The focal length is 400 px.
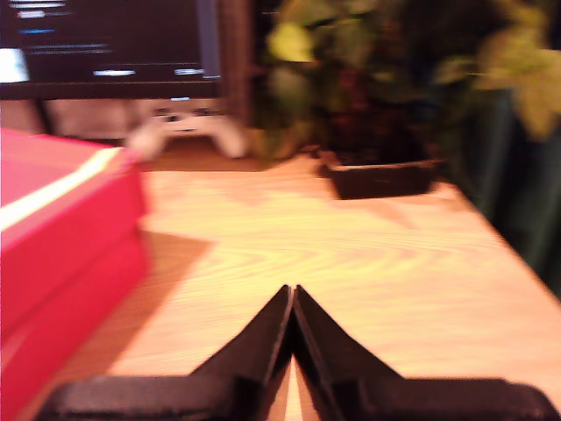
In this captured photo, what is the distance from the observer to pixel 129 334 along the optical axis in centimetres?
29.3

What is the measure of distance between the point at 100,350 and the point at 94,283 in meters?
0.047

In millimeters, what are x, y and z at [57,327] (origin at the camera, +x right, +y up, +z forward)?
(-147, -75, 257)

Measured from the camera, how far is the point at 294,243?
0.385 meters

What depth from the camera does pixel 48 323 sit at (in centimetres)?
24.9

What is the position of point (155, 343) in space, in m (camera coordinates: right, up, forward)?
(-0.093, -0.095, 0.285)

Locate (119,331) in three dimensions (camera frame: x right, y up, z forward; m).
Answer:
(-0.122, -0.089, 0.296)

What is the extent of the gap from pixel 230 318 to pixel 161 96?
257 millimetres

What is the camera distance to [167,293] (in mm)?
329

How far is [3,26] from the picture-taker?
0.405 m

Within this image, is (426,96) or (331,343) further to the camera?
(426,96)

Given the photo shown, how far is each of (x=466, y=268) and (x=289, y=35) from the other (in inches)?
10.80

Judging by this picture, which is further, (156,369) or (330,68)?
(330,68)

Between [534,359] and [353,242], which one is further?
[353,242]

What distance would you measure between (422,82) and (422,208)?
0.136 m

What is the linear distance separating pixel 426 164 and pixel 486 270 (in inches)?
5.40

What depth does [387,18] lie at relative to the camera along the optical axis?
1.177 ft

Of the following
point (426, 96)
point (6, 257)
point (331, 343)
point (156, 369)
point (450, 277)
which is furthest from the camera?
point (426, 96)

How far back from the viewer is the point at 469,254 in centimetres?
36.5

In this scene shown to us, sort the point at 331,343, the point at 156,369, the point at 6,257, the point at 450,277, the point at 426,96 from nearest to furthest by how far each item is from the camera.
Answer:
the point at 331,343 < the point at 6,257 < the point at 156,369 < the point at 450,277 < the point at 426,96

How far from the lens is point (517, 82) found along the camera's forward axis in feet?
1.104

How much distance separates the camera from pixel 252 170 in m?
0.525

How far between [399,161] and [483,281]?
0.209m
